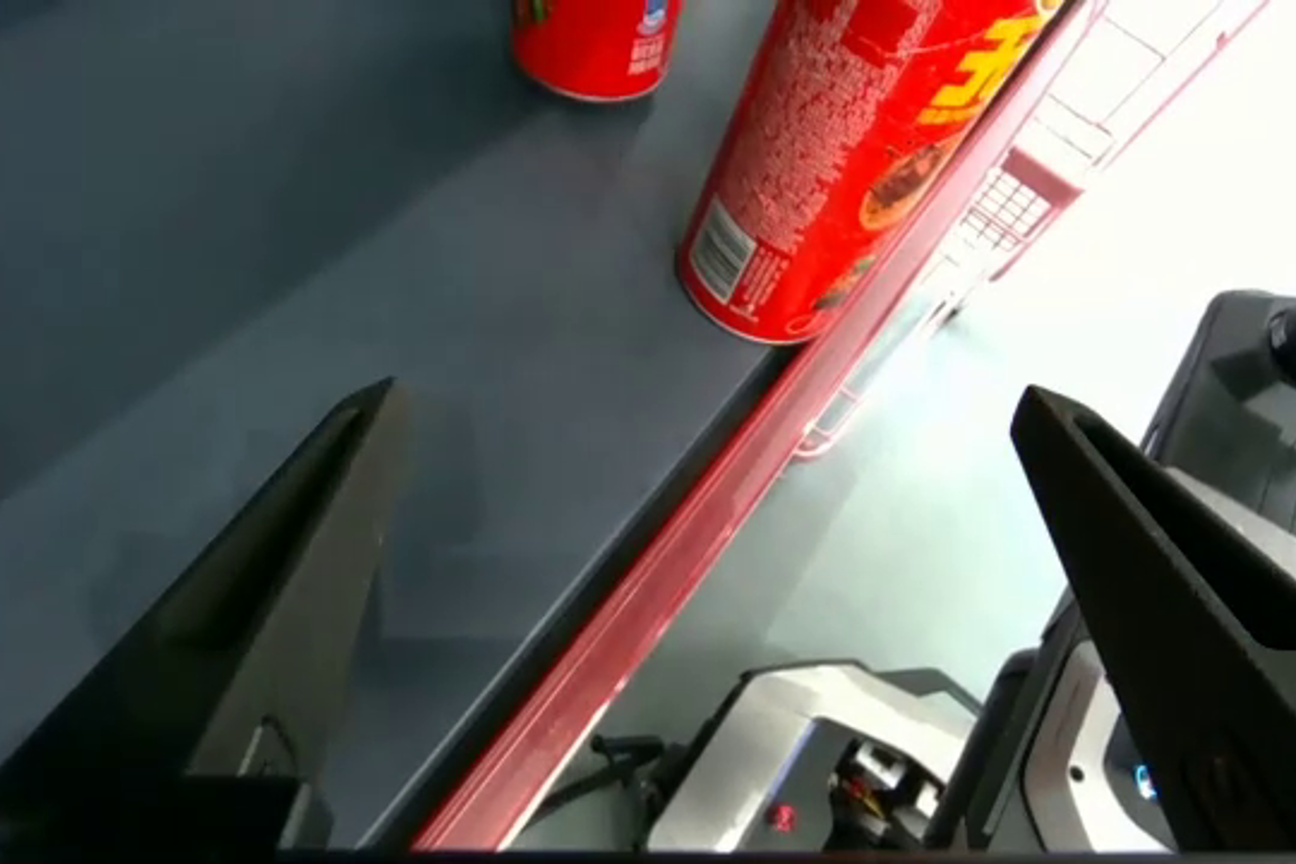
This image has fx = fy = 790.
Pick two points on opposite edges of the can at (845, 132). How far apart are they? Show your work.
Actual span ~ 6.3 cm
Edges: (754, 68), (927, 189)
Span in the image = sqrt((927 - 754)**2 + (189 - 68)**2) = 211 px
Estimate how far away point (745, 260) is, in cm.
26.5
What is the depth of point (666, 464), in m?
0.26
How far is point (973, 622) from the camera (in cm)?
133.8
